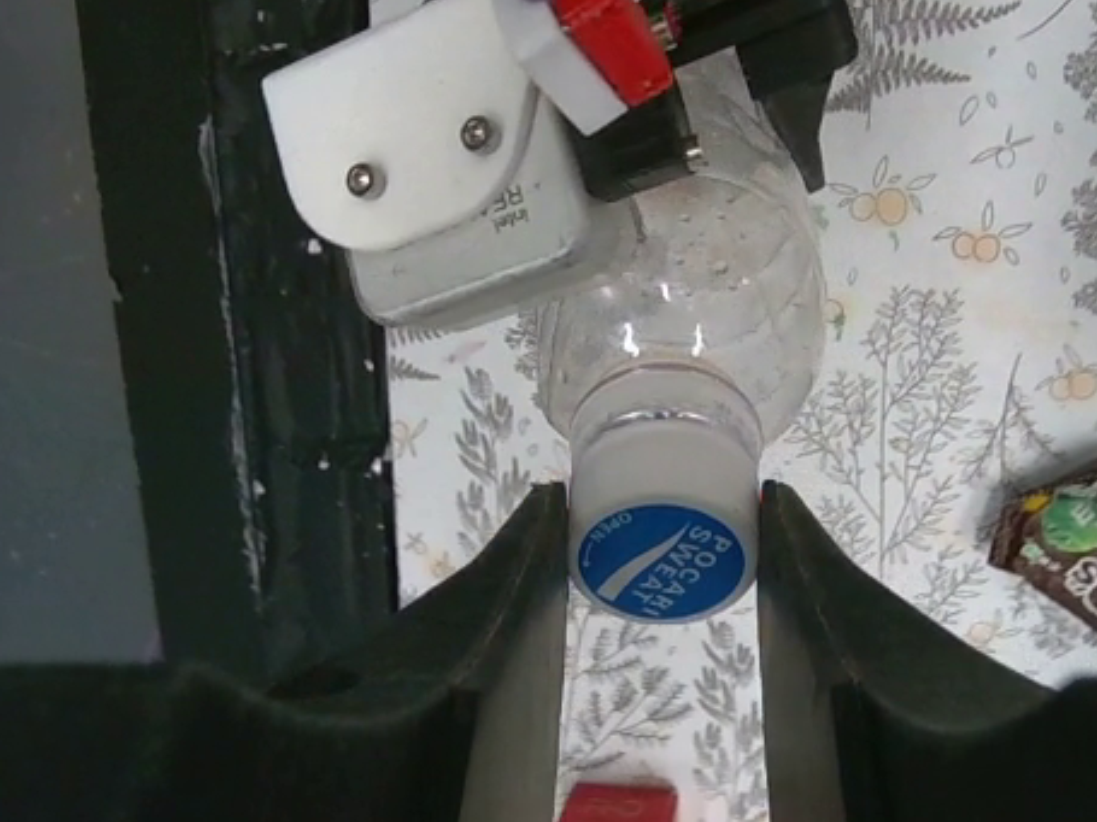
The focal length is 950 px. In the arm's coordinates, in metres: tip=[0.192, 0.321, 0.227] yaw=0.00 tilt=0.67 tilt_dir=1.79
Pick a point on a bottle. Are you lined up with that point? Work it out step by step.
Bottle: pixel (673, 367)
Spot straight below the gripper: (669, 505)
Gap right in the image ≈ -0.001 m
Gap up in the image ≈ 0.020 m
Image right, in the arm's axes = (cos(yaw), sin(yaw)) = (cos(0.00), sin(0.00)) = (1.000, 0.000)
Image up, in the arm's axes = (-sin(yaw), cos(yaw)) = (0.000, 1.000)
Move = gap right × image right + gap up × image up = -0.001 × (1.000, 0.000) + 0.020 × (0.000, 1.000) = (-0.001, 0.020) m
Target = tip + move = (0.192, 0.321) + (-0.001, 0.020) = (0.191, 0.341) m
Distance to move = √((-0.001)² + 0.020²) = 0.02002 m
Lined up (within 0.02 m)? 0.02002 ≥ 0.02, so no
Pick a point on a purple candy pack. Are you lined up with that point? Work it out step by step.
Purple candy pack: pixel (1093, 541)
Spot straight below the gripper: (669, 505)
Gap right in the image ≈ 0.116 m
Gap up in the image ≈ -0.077 m
Image right, in the arm's axes = (cos(yaw), sin(yaw)) = (cos(0.00), sin(0.00)) = (1.000, 0.000)
Image up, in the arm's axes = (-sin(yaw), cos(yaw)) = (0.000, 1.000)
Move = gap right × image right + gap up × image up = 0.116 × (1.000, 0.000) + (-0.077) × (0.000, 1.000) = (0.116, -0.077) m
Target = tip + move = (0.192, 0.321) + (0.116, -0.077) = (0.308, 0.244) m
Distance to move = √(0.116² + (-0.077)²) = 0.139 m
Lined up (within 0.02 m)? 0.139 ≥ 0.02, so no
